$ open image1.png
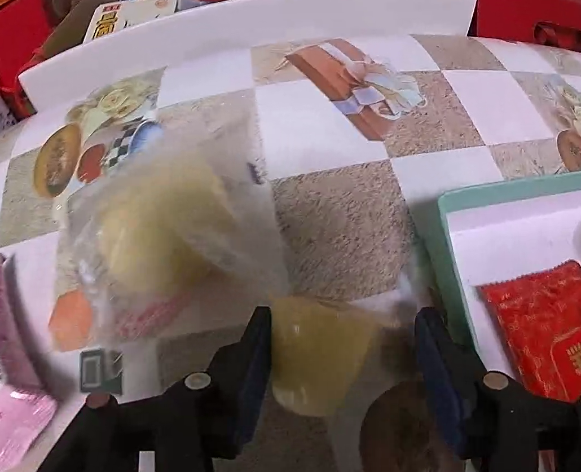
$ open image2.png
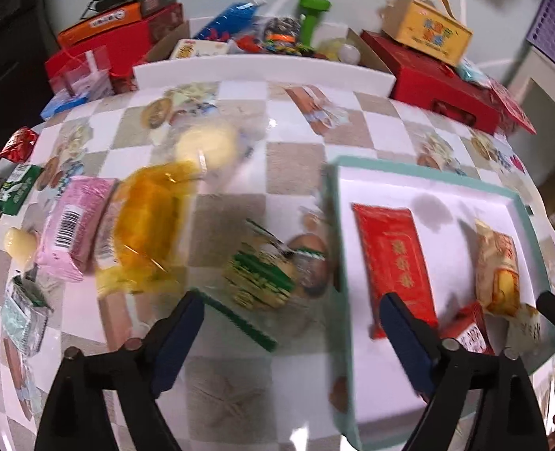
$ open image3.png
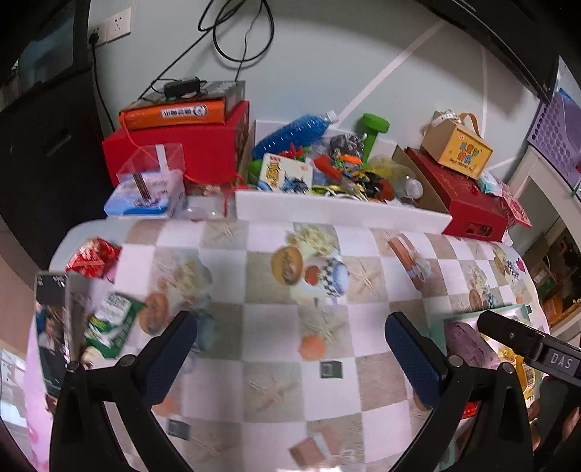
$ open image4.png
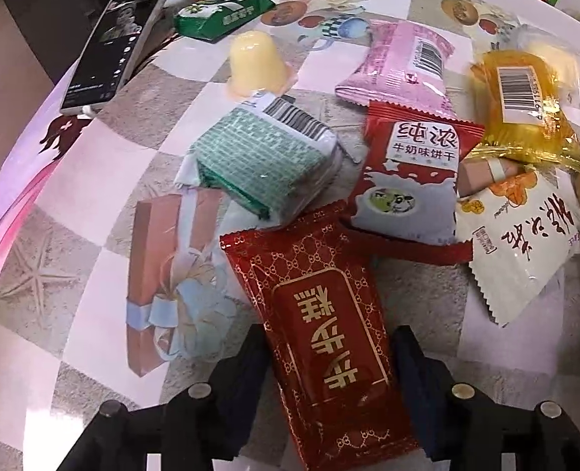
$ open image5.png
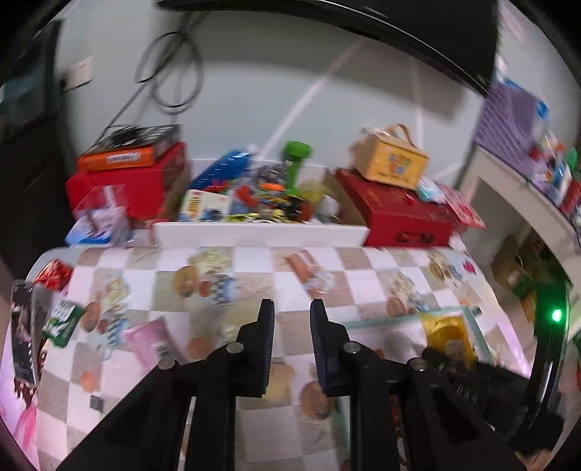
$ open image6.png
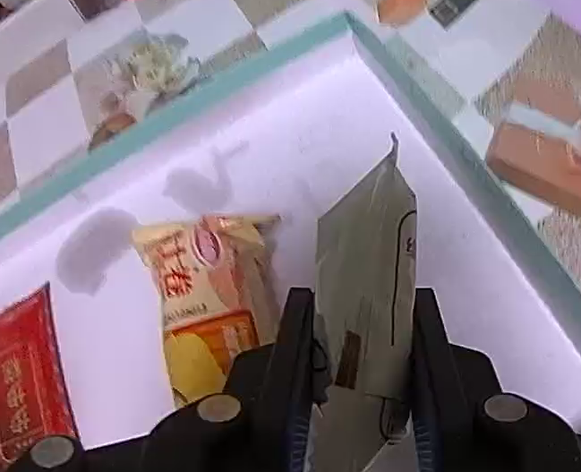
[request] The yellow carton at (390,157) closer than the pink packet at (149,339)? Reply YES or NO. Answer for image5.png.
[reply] NO
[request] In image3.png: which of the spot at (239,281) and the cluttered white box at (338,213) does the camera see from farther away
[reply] the cluttered white box at (338,213)
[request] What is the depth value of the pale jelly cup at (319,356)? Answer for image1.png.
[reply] 10.4cm
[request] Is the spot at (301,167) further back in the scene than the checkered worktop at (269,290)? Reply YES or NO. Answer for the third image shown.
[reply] YES
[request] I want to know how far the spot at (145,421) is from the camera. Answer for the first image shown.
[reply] 7.2cm
